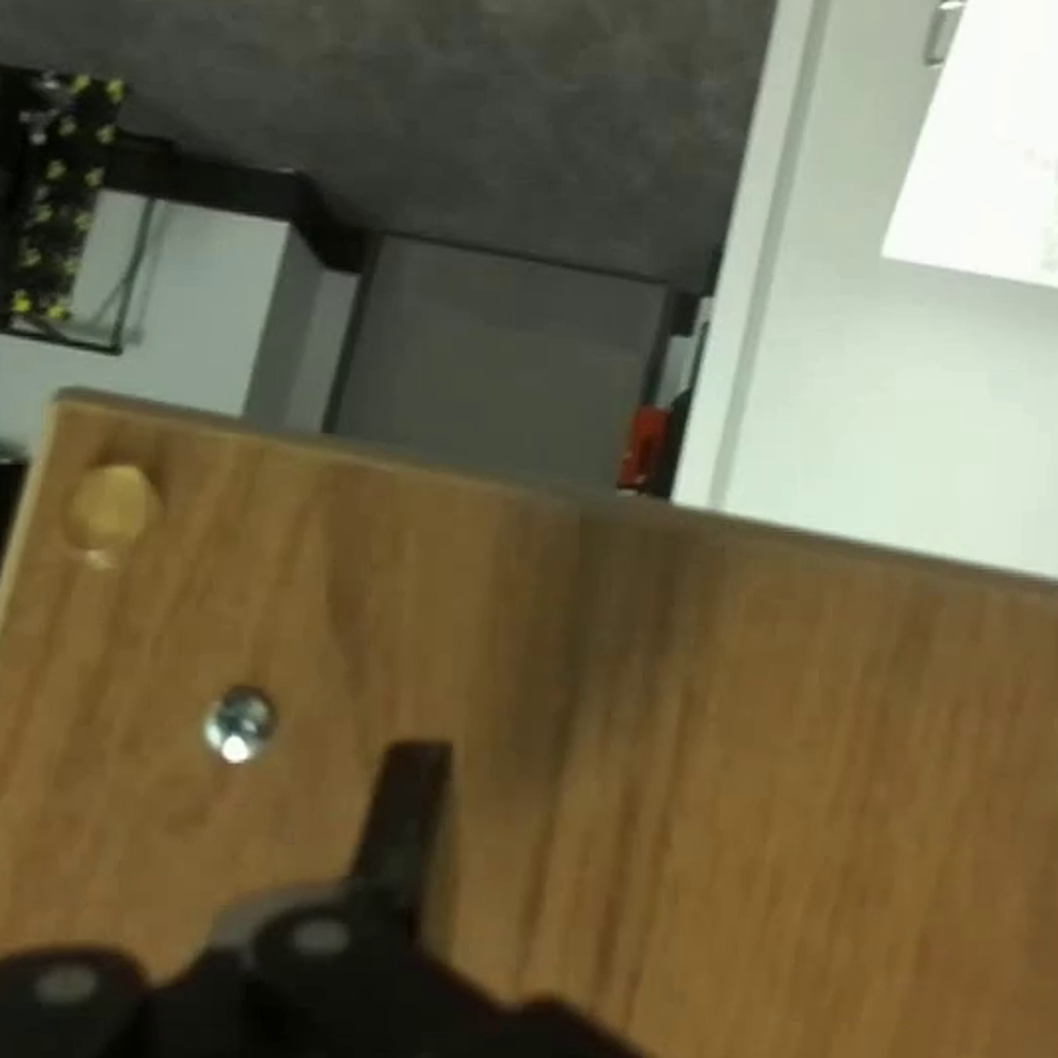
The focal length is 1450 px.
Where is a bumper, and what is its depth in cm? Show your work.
Position in the image: (111, 509)
Edge pixels: (79, 552), (140, 467)
Span in pixels = √((140 - 79)² + (552 - 467)²) = 105 px
True span ≈ 1.3 cm
Distance = focal length · true span / span in pixels = 1450 · 1.3 / 105 = 18.0 cm
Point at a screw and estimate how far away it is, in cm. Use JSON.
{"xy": [242, 724], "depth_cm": 18.3}
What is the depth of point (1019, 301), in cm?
151.5
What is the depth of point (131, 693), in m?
0.185
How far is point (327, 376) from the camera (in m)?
4.399
